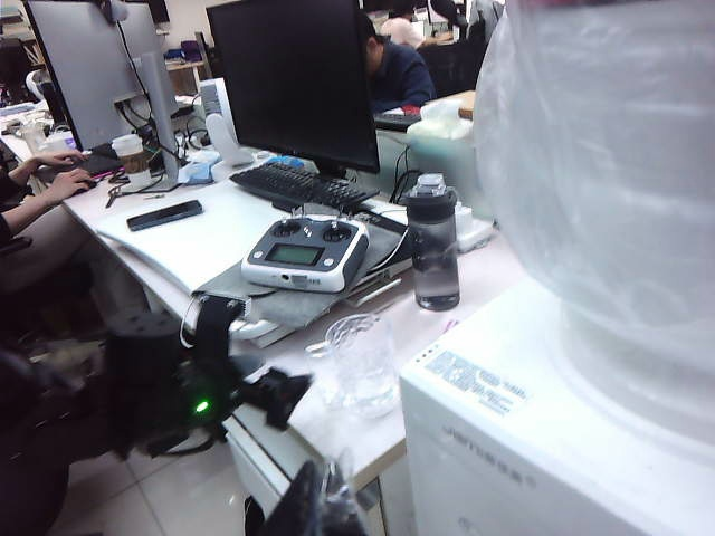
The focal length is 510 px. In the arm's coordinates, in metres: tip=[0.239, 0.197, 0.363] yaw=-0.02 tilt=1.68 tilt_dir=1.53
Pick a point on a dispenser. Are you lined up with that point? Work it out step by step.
Dispenser: pixel (503, 448)
Spot straight below the gripper: below the image
Offset right in the image ≈ 0.062 m
Offset up in the image ≈ 0.148 m
Image right, in the arm's axes = (cos(yaw), sin(yaw)) = (cos(-0.02), sin(-0.02)) = (1.000, -0.020)
Image up, in the arm's axes = (-sin(yaw), cos(yaw)) = (0.020, 1.000)
Move = offset right · image right + offset up · image up = 0.062 · (1.000, -0.020) + 0.148 · (0.020, 1.000) = (0.065, 0.147) m
New position = tip + move = (0.239, 0.197) + (0.065, 0.147) = (0.304, 0.344) m
Distance to move = √(0.065² + 0.147²) = 0.161 m
Lined up (within 0.02 m)? 0.161 ≥ 0.02, so no
